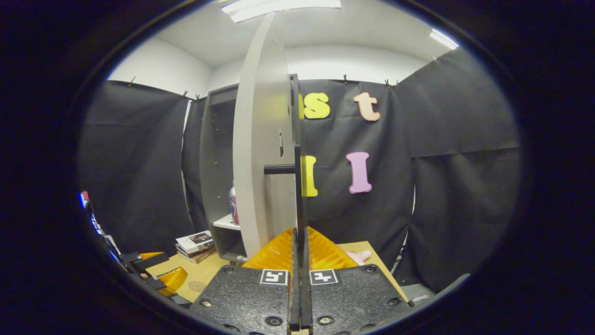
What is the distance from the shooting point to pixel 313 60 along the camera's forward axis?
3.461 feet

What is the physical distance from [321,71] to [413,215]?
1572 mm

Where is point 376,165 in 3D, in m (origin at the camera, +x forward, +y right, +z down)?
(0.956, 0.558, -0.046)

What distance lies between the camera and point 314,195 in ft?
3.375

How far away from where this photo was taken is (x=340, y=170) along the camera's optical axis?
3.312 feet

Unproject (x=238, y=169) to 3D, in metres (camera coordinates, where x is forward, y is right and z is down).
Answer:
(0.133, -0.057, -0.002)

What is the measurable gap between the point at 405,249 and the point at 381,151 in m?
0.971

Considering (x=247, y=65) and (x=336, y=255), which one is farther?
(x=247, y=65)

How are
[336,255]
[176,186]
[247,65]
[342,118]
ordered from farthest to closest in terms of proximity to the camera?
1. [342,118]
2. [176,186]
3. [247,65]
4. [336,255]

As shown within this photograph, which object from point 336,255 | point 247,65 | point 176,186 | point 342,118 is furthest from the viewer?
point 342,118

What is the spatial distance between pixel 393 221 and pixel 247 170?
1182mm

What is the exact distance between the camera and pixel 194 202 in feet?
2.697

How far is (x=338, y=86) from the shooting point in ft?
3.417

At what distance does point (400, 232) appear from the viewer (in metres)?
0.887

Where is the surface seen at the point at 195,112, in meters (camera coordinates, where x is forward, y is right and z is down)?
(0.883, -0.820, -0.523)

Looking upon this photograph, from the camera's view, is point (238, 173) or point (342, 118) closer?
point (238, 173)

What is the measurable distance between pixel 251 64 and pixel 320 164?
937mm

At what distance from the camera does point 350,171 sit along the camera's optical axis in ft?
3.263

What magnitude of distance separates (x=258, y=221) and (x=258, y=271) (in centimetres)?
7.8

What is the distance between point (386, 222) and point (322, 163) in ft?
2.365

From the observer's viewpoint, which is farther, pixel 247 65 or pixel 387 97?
pixel 387 97

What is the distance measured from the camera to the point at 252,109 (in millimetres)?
130

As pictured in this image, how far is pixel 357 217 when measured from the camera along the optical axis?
3.191 ft
